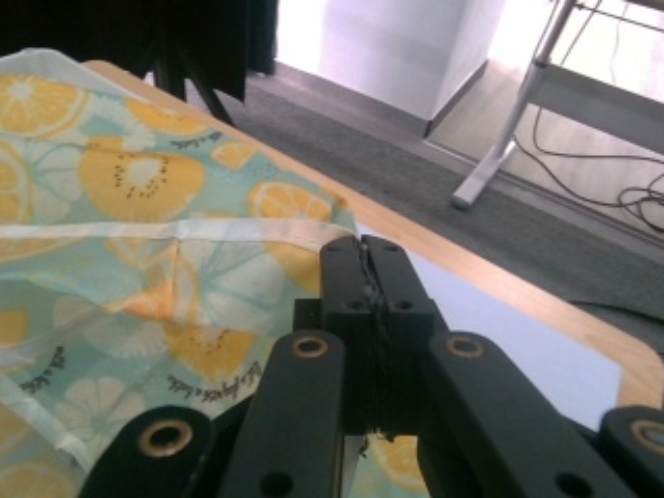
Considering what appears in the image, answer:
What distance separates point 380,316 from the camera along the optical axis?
8.3cm

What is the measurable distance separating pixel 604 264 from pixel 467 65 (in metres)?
0.98

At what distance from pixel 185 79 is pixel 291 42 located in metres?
0.50

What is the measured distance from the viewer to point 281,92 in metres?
1.89

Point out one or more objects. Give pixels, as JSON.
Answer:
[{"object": "cloth", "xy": [69, 270]}]

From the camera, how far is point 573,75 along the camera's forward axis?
147.0 centimetres

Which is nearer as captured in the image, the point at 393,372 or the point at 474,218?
the point at 393,372

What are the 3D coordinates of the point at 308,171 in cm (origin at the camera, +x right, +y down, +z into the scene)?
(-2.9, -9.2, 53.2)

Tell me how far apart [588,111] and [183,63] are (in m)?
1.38

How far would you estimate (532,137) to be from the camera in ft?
6.27

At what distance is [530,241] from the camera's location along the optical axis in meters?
1.48

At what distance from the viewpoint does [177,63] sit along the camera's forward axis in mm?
1582

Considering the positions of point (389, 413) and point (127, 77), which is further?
point (127, 77)

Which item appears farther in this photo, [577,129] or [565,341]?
[577,129]

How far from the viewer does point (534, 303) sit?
0.45 m

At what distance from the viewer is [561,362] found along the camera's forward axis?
0.38m

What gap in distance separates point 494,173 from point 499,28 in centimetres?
88.9

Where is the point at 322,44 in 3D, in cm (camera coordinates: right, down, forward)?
(-3.9, -81.9, 180.0)
